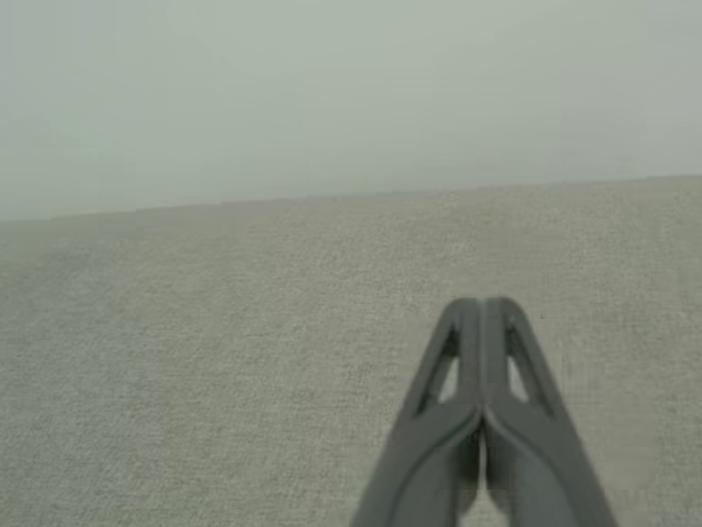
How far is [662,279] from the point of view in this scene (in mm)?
354

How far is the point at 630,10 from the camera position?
580 millimetres

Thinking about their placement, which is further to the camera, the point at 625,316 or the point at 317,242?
the point at 317,242

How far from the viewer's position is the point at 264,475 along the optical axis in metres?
0.30

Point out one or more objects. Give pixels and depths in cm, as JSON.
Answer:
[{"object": "grey cushion", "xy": [91, 474], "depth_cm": 32.9}]

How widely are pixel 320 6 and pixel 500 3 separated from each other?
0.582ft

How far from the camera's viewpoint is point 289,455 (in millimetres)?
307

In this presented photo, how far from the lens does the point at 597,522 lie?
61 mm

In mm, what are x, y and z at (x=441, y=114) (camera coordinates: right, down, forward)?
(96, -160, 683)

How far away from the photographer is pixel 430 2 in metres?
0.63

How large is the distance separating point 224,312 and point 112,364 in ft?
0.22

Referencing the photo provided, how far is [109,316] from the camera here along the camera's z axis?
0.45 meters

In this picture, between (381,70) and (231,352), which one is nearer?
(231,352)

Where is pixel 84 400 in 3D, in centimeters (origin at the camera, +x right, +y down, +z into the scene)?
(-14.1, 7.4, 37.6)

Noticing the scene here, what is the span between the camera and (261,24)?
0.69 metres

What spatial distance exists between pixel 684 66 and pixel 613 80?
0.228ft

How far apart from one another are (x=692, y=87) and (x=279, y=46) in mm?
421

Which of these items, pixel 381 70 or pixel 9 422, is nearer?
pixel 9 422
